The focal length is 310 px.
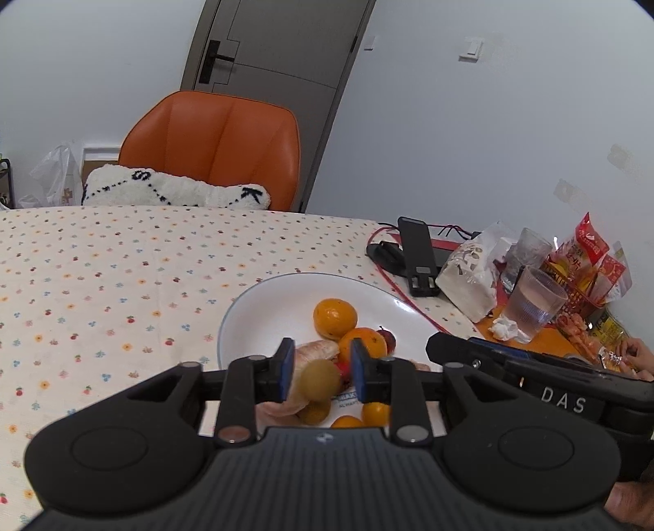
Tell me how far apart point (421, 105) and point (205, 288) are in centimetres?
115.7

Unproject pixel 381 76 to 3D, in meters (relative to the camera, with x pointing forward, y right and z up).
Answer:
(1.240, 0.281, 0.963)

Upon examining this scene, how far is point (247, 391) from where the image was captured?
81mm

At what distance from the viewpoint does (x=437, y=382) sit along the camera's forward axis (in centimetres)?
9.6

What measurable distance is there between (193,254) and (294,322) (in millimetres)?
152

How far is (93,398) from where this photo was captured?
15.3 centimetres

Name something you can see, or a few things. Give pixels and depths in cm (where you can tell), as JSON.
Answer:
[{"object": "blurred brown-green round fruit", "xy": [318, 381]}, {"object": "white plate", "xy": [261, 297], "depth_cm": 25.4}]

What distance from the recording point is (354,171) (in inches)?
57.64

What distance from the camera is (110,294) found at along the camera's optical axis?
0.236 m

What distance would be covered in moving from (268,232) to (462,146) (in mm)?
836

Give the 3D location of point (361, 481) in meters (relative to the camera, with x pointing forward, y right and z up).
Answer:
(0.046, 0.007, -0.038)

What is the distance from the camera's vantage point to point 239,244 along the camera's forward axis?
1.243 feet

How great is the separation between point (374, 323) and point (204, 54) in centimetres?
152.6

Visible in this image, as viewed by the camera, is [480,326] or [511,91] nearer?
[480,326]

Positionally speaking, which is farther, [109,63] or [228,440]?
[109,63]

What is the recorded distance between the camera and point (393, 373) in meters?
0.097

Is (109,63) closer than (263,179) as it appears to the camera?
No

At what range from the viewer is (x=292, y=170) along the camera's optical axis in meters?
0.649
